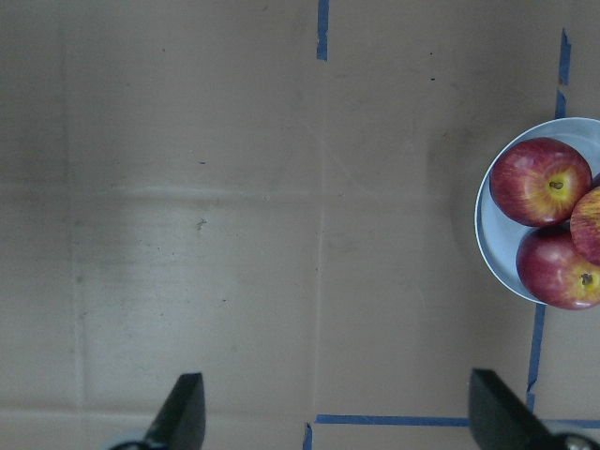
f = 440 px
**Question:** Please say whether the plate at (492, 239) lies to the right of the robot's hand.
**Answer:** Yes.

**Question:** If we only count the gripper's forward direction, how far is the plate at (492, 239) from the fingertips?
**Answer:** 27.5 cm.

